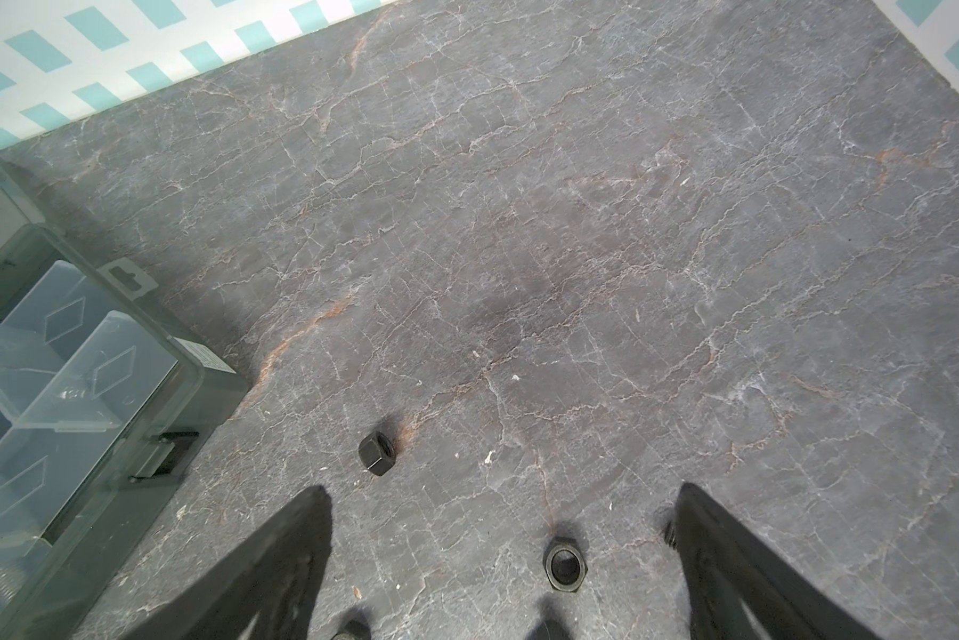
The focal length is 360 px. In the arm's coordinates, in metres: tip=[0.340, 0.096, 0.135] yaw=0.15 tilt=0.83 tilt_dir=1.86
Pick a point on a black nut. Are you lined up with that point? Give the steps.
Black nut: pixel (563, 564)
Where the gripper would land if lowered straight down: (530, 476)
Offset right in the image: about 0.016 m
Offset up in the image: about -0.039 m
Image right, in the arm's axes = (cos(yaw), sin(yaw)) = (cos(0.15), sin(0.15)) = (0.989, 0.149)
Image up, in the arm's axes = (-sin(yaw), cos(yaw)) = (-0.149, 0.989)
Move = offset right * image right + offset up * image up = 0.016 * (0.989, 0.149) + (-0.039) * (-0.149, 0.989) = (0.022, -0.036) m
Target = tip + move = (0.340, 0.096) + (0.022, -0.036) = (0.362, 0.060) m
Distance to move = sqrt(0.022^2 + (-0.036)^2) = 0.042 m
Lined up (within 0.02 m)? 0.042 >= 0.02, so no
